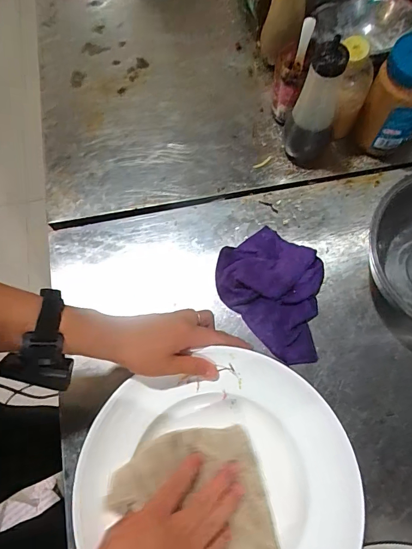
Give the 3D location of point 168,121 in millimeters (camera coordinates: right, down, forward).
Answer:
(-68, -277, 705)

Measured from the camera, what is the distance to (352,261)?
2.018 feet

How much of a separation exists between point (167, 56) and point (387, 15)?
15.33 inches

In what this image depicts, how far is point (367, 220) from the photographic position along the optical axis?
63.6 centimetres

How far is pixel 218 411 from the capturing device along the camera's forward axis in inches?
18.59

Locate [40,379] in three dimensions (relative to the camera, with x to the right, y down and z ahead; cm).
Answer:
(-17.2, 10.9, 40.5)

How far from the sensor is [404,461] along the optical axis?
0.541m

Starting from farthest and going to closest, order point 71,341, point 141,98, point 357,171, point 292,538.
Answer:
1. point 141,98
2. point 357,171
3. point 292,538
4. point 71,341

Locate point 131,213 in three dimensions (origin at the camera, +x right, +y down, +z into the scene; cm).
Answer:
(-12.7, -10.3, 66.3)

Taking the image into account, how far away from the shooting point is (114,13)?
81.6cm

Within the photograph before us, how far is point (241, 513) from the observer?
423 millimetres

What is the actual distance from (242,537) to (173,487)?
0.089 metres

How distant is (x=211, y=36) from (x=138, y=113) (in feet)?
0.785

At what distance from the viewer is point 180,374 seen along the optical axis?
18.22 inches

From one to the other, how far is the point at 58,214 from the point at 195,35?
1.517 feet

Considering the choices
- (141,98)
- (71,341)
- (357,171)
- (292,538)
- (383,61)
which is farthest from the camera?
(141,98)

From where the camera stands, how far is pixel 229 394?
46.7 cm

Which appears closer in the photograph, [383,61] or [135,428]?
[135,428]

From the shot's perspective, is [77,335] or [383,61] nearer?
[77,335]

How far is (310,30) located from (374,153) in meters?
0.223

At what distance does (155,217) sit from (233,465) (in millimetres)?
399

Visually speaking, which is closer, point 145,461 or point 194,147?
point 145,461

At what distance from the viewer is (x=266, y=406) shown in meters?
0.455
